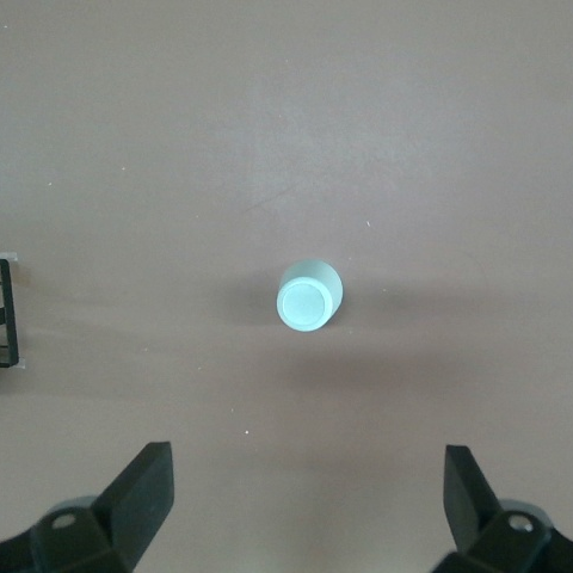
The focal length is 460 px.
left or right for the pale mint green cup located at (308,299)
My answer: left.
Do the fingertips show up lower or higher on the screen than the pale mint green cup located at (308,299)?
In the camera image, the fingertips appear lower than the pale mint green cup located at (308,299).
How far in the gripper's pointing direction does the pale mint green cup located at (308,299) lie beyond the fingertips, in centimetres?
30.2 cm more.
